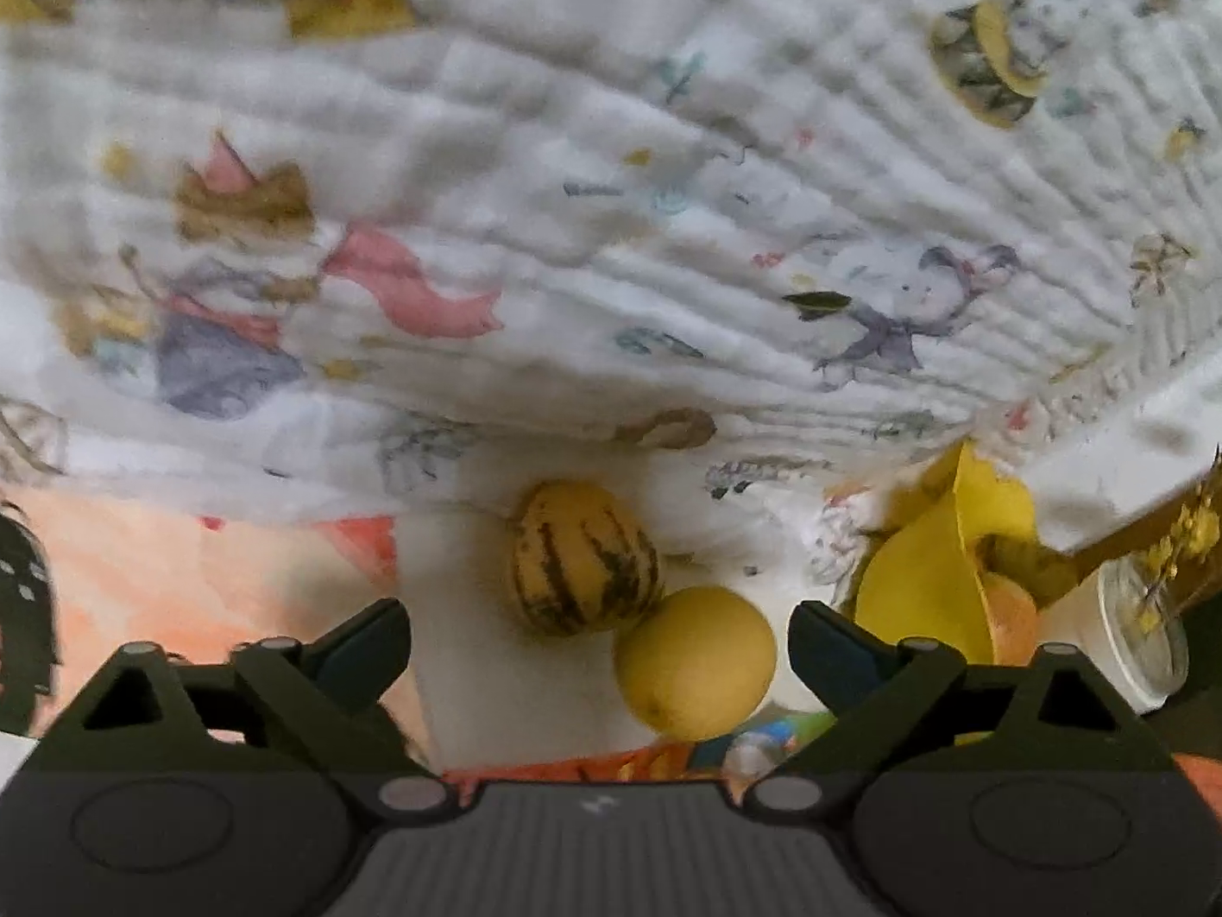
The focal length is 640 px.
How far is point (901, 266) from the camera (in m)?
0.14
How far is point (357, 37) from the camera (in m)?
0.07
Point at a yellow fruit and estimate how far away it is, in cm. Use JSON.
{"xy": [697, 666], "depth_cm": 20.0}
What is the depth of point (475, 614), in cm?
20.6
